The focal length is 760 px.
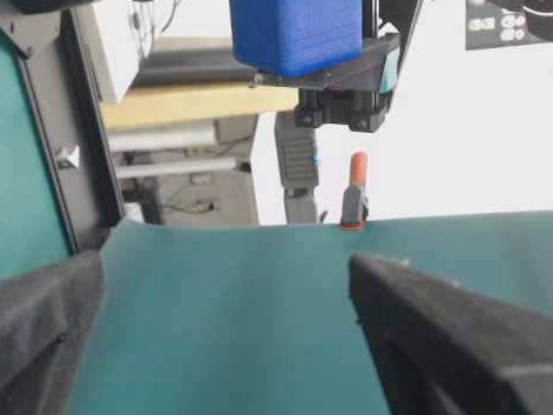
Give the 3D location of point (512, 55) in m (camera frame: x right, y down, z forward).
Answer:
(0.688, -0.441, 2.286)

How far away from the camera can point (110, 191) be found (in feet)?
2.987

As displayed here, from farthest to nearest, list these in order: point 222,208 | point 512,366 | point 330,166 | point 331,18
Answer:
point 330,166
point 222,208
point 331,18
point 512,366

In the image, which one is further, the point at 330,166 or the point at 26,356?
the point at 330,166

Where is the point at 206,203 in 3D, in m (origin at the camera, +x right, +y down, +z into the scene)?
(-0.203, -0.010, 2.207)

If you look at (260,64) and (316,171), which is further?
(316,171)

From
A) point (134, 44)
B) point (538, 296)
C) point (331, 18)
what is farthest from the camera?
point (134, 44)

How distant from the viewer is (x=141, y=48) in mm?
1151

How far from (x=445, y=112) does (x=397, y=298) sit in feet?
7.605

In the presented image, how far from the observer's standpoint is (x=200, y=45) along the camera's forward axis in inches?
76.26

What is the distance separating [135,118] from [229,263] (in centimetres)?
113.7

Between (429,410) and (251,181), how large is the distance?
1759 mm

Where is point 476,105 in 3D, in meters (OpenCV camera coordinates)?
(0.603, -0.308, 2.362)

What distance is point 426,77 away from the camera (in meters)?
2.316

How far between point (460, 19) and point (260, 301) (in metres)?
1.667

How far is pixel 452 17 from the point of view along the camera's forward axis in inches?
87.65

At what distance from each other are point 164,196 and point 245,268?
1.393 meters

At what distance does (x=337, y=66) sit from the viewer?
0.318m

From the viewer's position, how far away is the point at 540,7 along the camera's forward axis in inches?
14.62

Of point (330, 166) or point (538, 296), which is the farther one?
point (330, 166)

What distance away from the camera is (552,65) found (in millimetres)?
2303

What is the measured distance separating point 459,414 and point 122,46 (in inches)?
40.09

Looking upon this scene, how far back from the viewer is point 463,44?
7.441ft
